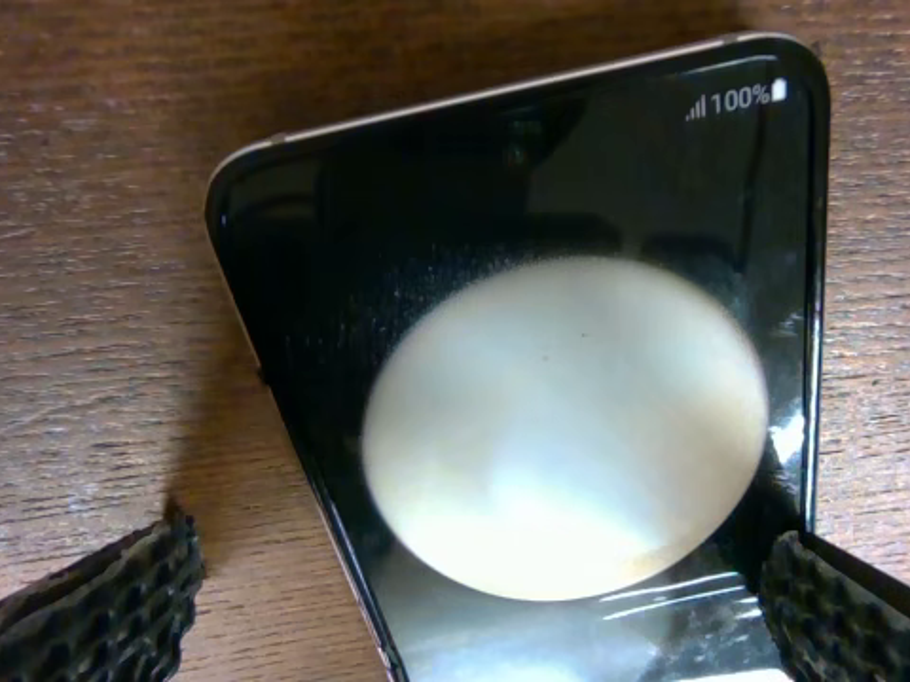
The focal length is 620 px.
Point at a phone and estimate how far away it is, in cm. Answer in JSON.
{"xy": [647, 158], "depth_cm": 7.0}
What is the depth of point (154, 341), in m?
0.083
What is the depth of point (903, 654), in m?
0.069
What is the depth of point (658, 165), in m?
0.070
